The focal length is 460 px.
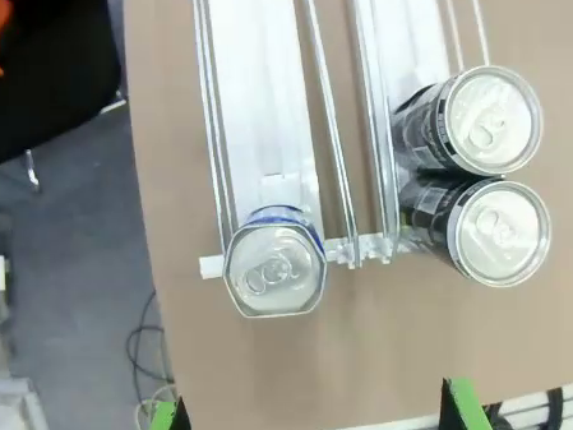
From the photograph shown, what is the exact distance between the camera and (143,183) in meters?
0.362

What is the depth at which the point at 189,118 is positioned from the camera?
0.357m

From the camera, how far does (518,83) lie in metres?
0.208

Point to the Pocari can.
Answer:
(272, 269)

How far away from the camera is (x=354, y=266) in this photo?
35.3 centimetres

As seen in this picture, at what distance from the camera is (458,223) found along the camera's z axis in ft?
0.707

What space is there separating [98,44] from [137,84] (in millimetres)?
582

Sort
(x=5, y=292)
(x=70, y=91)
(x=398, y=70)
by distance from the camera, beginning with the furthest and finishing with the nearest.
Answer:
(x=5, y=292)
(x=70, y=91)
(x=398, y=70)

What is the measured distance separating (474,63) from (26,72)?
0.866 m

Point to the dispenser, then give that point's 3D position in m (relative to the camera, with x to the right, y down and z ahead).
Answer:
[258,96], at (-0.022, -0.093, 0.351)

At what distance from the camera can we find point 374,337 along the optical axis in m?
0.371

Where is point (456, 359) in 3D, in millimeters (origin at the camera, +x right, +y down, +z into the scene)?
(150, 124, 372)

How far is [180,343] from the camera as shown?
0.374m

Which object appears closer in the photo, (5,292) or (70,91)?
(70,91)

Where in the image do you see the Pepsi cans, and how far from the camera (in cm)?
[480,121], 21.0 cm

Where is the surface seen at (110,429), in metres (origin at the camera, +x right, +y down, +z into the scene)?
(-0.603, 0.704, 1.358)

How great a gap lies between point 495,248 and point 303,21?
235mm

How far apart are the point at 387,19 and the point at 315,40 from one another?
2.37 inches

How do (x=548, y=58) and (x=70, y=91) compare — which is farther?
(x=70, y=91)

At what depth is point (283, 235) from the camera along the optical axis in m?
0.220
